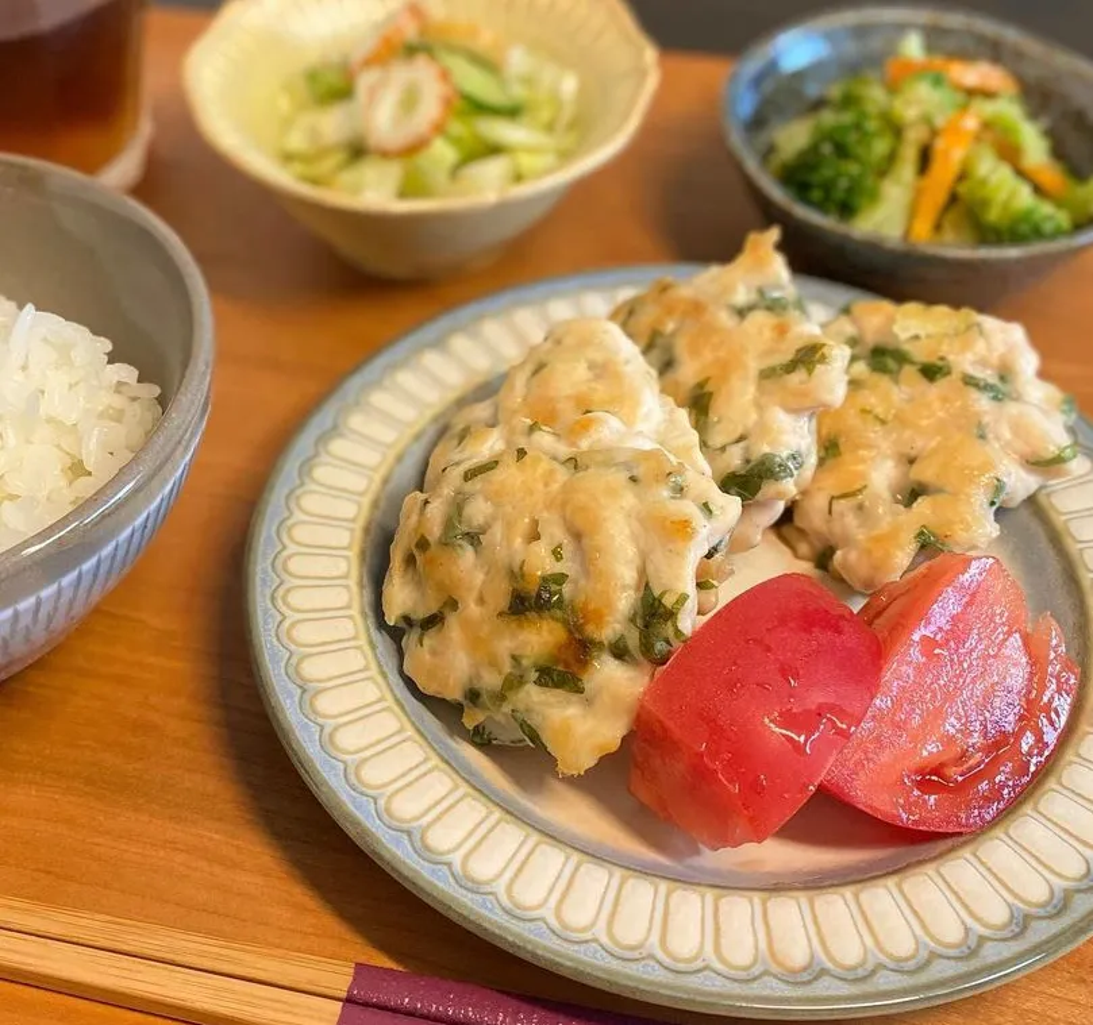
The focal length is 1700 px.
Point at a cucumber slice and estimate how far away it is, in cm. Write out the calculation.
Location: (474, 79)
Edges: (416, 43), (518, 112)
Size in pixels = √((518 - 416)² + (112 - 43)²) = 123 px
Actual size ≈ 3.2 cm
Depth = focal length × actual size / size in pixels = 1700 × 3.2 / 123 = 44.2 cm
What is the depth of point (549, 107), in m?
0.454
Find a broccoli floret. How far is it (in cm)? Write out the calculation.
Location: (845, 150)
Edges: (818, 208), (876, 80)
Size in pixels = √((876 - 818)² + (208 - 80)²) = 141 px
Actual size ≈ 3.7 cm
Depth = focal length × actual size / size in pixels = 1700 × 3.7 / 141 = 44.6 cm
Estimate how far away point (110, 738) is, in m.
0.347
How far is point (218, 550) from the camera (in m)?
0.379
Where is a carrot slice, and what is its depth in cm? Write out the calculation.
Location: (954, 73)
Edges: (885, 65), (1019, 83)
Size in pixels = √((1019 - 885)² + (83 - 65)²) = 135 px
Actual size ≈ 3.7 cm
Depth = focal length × actual size / size in pixels = 1700 × 3.7 / 135 = 46.6 cm
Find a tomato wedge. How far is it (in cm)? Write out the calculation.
Location: (957, 698)
Edges: (916, 828), (997, 561)
Size in pixels = √((997 - 916)² + (828 - 561)²) = 279 px
Actual size ≈ 5.4 cm
Depth = focal length × actual size / size in pixels = 1700 × 5.4 / 279 = 32.9 cm
